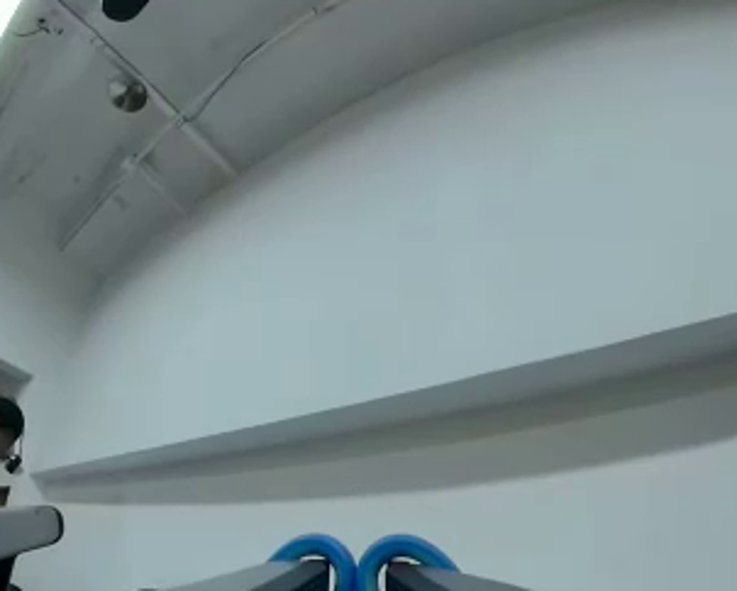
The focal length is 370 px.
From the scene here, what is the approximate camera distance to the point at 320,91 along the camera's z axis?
174.5 centimetres

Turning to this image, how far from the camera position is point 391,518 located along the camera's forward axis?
2.158 feet

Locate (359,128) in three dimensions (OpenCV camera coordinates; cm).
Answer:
(-3.3, -69.3, 152.3)

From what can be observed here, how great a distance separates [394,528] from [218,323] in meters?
0.84

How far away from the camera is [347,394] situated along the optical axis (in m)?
0.71

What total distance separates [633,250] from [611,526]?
0.48m

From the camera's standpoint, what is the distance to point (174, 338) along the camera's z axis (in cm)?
127.7

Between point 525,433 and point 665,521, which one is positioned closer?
point 665,521

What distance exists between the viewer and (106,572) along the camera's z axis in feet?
3.17

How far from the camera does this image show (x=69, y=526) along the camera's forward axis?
4.178ft

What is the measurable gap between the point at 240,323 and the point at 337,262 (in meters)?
0.36

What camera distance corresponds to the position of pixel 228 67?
1.79 m

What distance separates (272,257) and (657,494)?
3.888ft

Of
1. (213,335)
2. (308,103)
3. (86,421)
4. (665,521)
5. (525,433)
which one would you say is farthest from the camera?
(308,103)

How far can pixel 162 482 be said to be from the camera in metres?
1.08

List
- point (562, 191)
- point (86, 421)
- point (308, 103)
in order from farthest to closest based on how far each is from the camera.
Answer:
point (308, 103) > point (86, 421) > point (562, 191)

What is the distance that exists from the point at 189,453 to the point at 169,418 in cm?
12.3

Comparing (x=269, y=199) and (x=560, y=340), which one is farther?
(x=269, y=199)

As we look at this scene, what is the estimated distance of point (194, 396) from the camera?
99.0 cm

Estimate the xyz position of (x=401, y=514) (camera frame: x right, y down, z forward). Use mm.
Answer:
(70, 437, 654)

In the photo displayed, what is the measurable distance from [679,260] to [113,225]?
2835mm

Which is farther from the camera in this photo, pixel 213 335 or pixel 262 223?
pixel 262 223

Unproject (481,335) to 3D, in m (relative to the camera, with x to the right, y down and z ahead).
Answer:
(0.204, 0.068, 0.647)
